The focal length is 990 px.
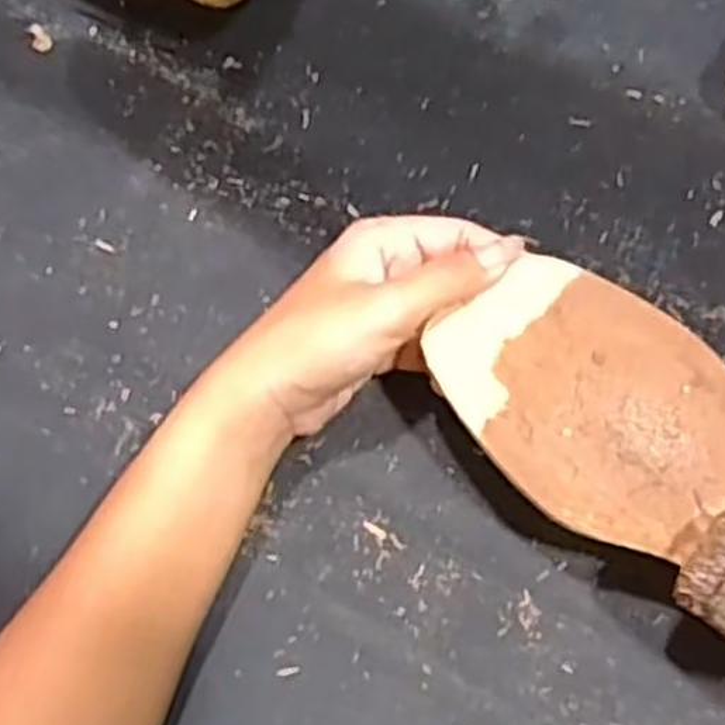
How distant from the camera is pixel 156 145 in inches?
18.75

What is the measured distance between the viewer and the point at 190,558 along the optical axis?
350 mm

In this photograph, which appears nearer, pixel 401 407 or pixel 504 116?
pixel 401 407

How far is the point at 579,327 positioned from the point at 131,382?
18.9cm

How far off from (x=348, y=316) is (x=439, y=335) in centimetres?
3.8

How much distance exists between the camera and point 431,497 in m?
0.397

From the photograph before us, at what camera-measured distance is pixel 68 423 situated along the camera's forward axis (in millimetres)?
421

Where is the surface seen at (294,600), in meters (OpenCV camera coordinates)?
(-0.025, 0.091, 0.387)

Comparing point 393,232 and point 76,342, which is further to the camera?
point 76,342

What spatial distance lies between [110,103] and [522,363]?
26.6 centimetres

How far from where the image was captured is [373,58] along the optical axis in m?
0.496

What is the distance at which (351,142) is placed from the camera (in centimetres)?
49.7

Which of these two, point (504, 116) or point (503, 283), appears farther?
point (504, 116)

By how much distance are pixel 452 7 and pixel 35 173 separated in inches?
8.46

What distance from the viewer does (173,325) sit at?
0.431m

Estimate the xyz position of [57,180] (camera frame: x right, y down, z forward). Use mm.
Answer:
(-140, -84, 463)

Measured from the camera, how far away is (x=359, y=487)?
15.78 inches

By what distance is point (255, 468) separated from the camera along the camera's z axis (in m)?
0.361

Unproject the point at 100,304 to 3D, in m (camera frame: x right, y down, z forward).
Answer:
(-0.112, -0.025, 0.436)

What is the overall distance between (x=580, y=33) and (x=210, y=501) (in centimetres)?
28.7

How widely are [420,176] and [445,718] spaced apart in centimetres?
25.3

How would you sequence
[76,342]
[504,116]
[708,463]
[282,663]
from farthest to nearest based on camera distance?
[504,116], [76,342], [282,663], [708,463]

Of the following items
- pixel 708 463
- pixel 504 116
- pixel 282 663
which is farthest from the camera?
pixel 504 116
